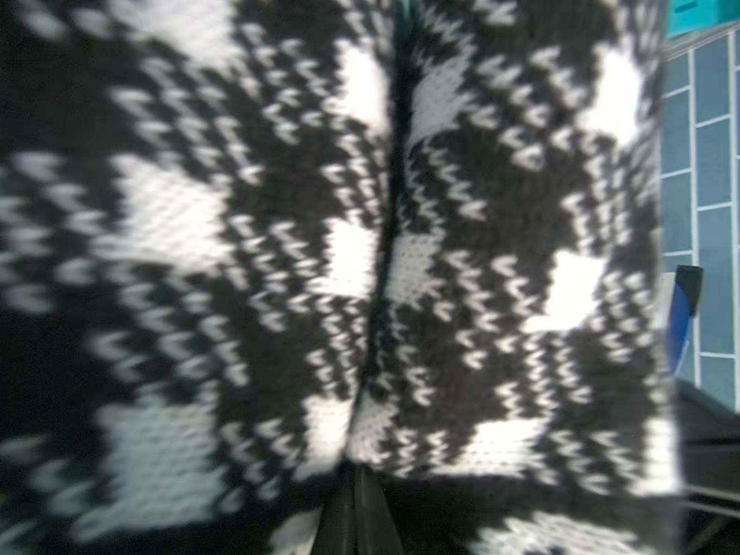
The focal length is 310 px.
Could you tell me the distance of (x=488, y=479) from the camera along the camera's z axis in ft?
0.240

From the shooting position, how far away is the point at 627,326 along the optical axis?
0.069 metres

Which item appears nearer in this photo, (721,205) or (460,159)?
(460,159)

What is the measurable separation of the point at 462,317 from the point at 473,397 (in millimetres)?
18

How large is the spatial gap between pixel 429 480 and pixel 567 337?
0.045 m

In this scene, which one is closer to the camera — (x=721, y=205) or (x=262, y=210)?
(x=262, y=210)

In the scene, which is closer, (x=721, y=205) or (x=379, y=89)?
(x=379, y=89)

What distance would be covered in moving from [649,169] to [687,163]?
0.652 meters

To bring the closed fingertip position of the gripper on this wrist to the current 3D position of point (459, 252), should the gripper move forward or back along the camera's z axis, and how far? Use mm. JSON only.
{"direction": "back", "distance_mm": 22}

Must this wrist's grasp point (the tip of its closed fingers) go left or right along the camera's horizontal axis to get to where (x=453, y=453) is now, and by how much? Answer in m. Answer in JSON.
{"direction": "right", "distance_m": 0.025}

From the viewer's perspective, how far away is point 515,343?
0.069m

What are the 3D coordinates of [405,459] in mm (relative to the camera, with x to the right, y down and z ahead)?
(9, 43, 76)

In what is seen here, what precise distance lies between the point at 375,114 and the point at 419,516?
0.092 meters

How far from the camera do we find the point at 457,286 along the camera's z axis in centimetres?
7.0

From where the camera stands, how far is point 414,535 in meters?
0.076

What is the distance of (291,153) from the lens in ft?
0.204

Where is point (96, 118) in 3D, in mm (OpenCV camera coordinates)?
(-44, -24, 49)

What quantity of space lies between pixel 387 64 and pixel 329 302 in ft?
0.171

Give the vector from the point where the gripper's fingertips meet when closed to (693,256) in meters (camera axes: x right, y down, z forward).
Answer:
(0.513, -0.086, 0.428)

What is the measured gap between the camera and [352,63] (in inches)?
2.65

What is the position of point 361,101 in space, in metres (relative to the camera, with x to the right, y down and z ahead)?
(-0.002, -0.035, 0.069)

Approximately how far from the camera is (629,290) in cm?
6.9

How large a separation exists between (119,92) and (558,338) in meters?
0.094

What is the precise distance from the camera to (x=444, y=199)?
0.071 meters

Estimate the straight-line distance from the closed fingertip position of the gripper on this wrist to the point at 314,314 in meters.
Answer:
0.053
